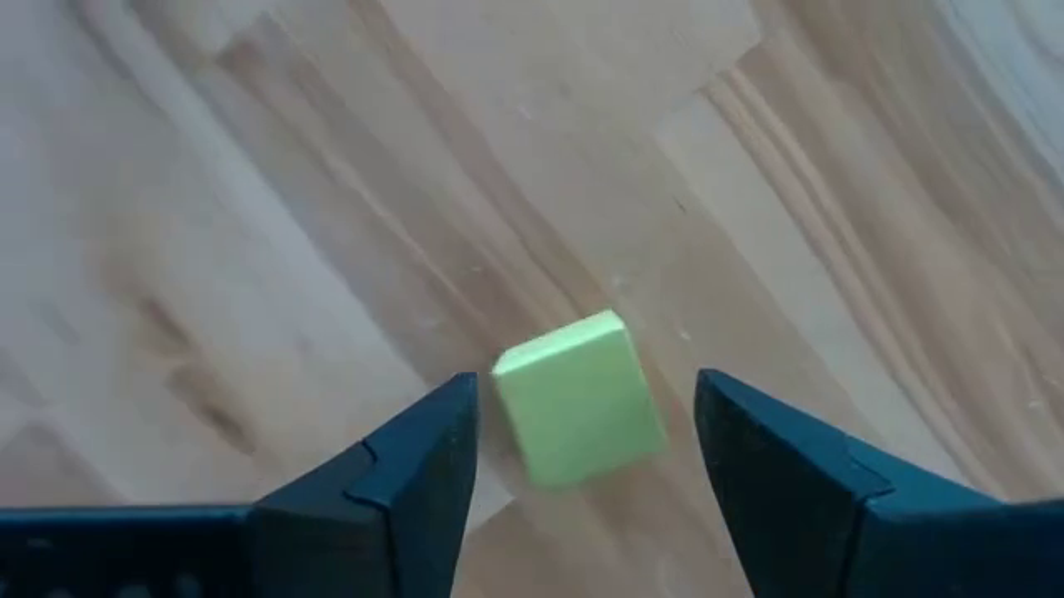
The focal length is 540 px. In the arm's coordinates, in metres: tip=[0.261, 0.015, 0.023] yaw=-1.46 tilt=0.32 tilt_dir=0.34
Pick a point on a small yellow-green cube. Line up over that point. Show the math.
Small yellow-green cube: pixel (574, 401)
Spot straight below the gripper: (592, 386)
Gap right in the image: about -0.003 m
Gap up in the image: about -0.003 m
Image right, in the arm's axes = (cos(yaw), sin(yaw)) = (cos(-1.46), sin(-1.46)) = (0.111, -0.994)
Image up, in the arm's axes = (-sin(yaw), cos(yaw)) = (0.994, 0.111)
Move = gap right * image right + gap up * image up = -0.003 * (0.111, -0.994) + (-0.003) * (0.994, 0.111) = (-0.003, 0.003) m
New position = tip + move = (0.261, 0.015) + (-0.003, 0.003) = (0.258, 0.018) m
Distance to move = sqrt((-0.003)^2 + 0.003^2) = 0.004 m
Lined up to begin with (within 0.02 m)? 0.004 < 0.02, so yes
